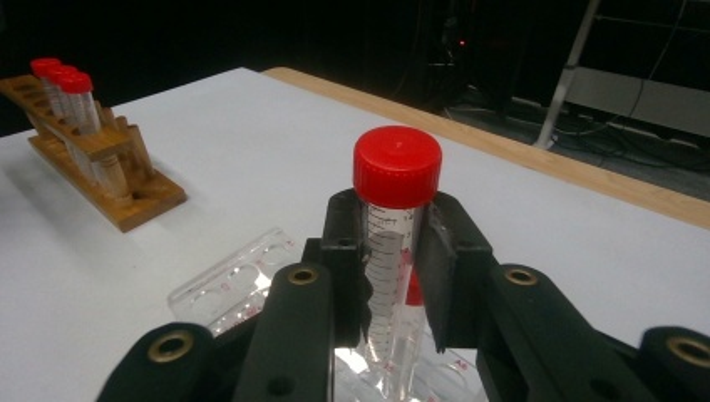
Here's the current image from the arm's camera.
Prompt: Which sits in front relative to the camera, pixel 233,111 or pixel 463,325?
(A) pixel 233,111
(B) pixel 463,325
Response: (B)

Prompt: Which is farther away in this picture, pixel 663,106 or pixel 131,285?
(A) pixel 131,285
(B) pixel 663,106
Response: (B)

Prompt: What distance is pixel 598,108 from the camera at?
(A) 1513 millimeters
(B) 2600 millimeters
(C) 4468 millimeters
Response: (A)

